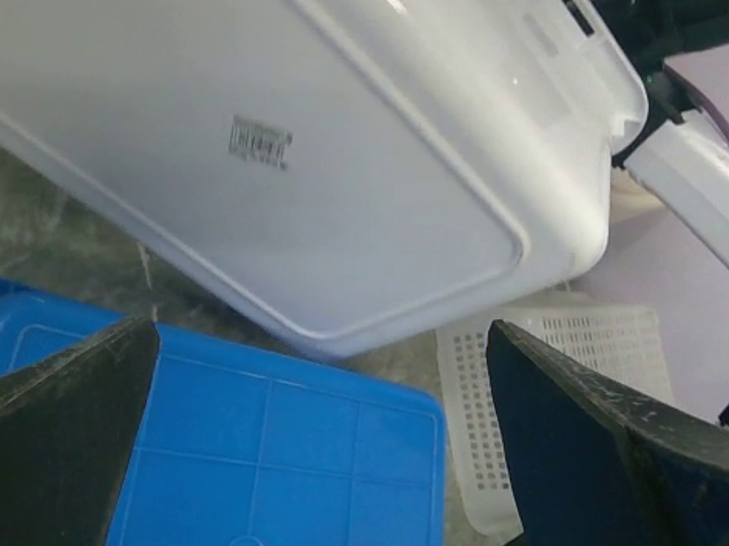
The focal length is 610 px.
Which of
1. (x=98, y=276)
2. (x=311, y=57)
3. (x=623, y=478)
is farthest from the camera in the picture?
(x=98, y=276)

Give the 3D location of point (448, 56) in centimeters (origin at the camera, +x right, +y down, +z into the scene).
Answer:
(3.8, -9.9, 27.4)

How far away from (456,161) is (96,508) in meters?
0.24

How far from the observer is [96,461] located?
0.11 meters

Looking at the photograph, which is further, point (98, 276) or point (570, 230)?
point (98, 276)

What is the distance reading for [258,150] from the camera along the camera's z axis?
32.5cm

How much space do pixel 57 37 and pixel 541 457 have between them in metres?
0.30

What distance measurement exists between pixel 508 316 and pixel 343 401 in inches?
10.99

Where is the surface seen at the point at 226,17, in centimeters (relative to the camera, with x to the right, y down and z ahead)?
(-6.2, -11.5, 26.7)

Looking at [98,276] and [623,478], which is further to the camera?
[98,276]

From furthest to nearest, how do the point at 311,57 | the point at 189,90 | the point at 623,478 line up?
the point at 189,90 → the point at 311,57 → the point at 623,478

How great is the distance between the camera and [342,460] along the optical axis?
16.09 inches

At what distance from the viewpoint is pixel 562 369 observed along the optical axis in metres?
0.11

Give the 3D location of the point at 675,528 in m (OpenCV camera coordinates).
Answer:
(0.036, 0.029, 0.071)

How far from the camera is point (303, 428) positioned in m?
0.40

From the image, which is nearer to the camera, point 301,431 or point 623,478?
point 623,478

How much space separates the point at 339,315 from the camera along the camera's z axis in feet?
1.41

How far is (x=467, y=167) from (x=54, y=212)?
12.42 inches

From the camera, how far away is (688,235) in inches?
31.42

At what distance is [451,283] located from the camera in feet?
1.24

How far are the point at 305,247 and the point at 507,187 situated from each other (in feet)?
0.43

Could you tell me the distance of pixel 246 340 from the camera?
0.53 metres

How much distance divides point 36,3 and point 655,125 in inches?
15.58
